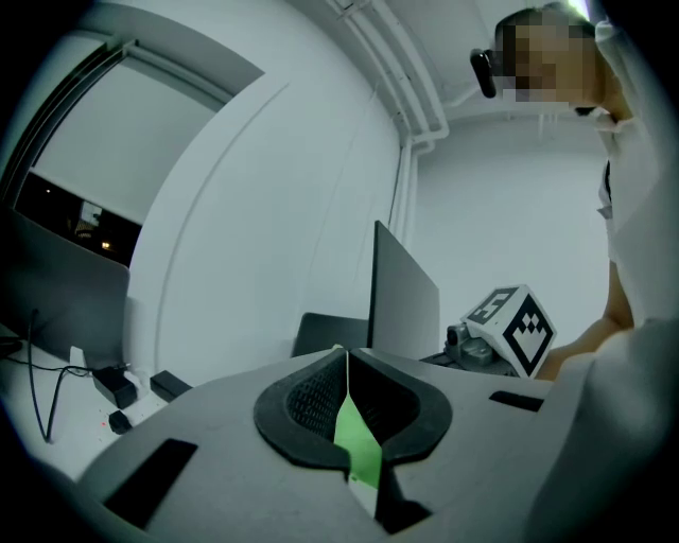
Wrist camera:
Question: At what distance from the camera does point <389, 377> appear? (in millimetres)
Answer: 70 millimetres

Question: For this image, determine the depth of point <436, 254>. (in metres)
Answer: 1.277 metres

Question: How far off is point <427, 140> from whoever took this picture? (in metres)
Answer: 1.235 metres

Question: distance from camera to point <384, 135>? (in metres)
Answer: 1.060 metres

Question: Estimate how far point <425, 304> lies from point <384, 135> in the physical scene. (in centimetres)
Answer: 134.9 centimetres

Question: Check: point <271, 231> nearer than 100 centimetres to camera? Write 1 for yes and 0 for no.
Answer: 1

